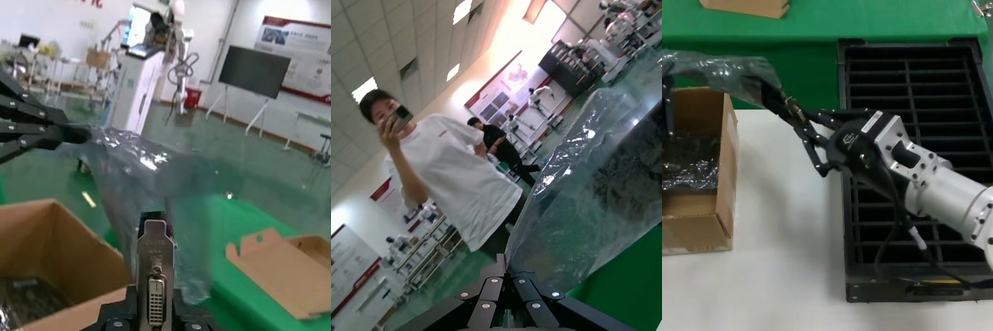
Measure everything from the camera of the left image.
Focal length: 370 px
The range from the camera to the spot at pixel (185, 43) is 3.06 metres.
The z-distance from the camera to the spot at pixel (26, 196) is 2.51 metres.
The estimated depth of the spot at pixel (71, 195) from the camera is 2.72 metres.
Measured from the camera, the spot at pixel (18, 56) is 5.46 metres away.
The picture puts the spot at pixel (129, 2) at a depth of 6.87 metres.
The distance between the lens and the spot at pixel (39, 167) is 3.03 metres.
